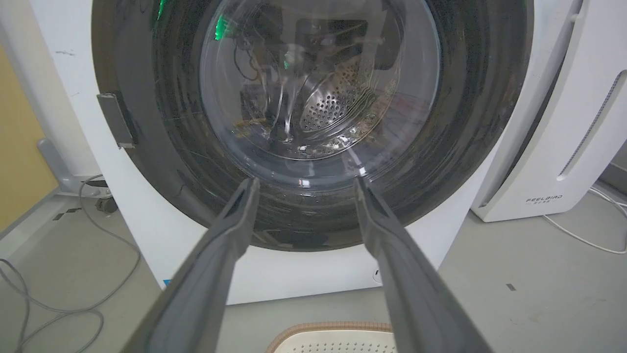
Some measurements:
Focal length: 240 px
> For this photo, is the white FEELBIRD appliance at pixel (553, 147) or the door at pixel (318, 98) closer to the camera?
the door
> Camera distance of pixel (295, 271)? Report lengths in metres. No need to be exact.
0.49 metres
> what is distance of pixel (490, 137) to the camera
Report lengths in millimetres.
317 millimetres
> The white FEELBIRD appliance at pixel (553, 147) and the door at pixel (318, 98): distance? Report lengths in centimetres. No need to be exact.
69 centimetres
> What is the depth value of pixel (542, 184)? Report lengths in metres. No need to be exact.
0.69 metres
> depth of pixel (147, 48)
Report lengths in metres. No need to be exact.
0.24 metres
